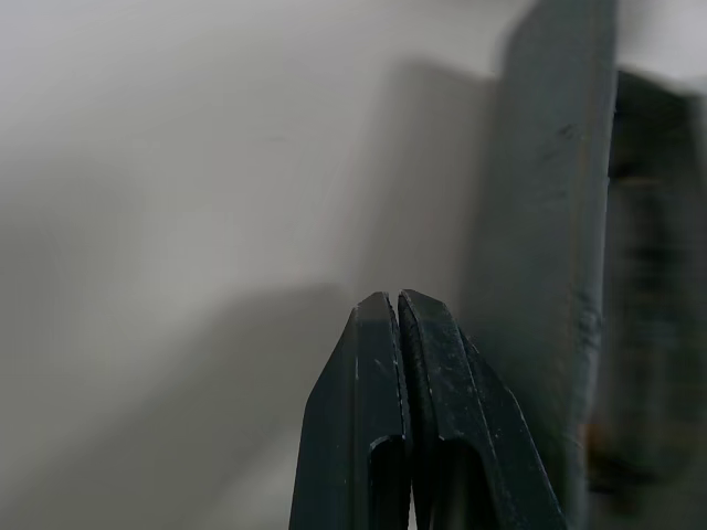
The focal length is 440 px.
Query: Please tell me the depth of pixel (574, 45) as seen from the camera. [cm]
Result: 10.1 cm.
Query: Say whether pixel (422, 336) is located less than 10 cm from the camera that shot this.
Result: Yes.
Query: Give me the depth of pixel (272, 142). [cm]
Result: 13.3 cm.
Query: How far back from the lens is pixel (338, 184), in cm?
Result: 13.3 cm.
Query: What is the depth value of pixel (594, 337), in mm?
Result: 71 mm.
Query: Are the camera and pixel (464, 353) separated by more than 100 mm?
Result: No.
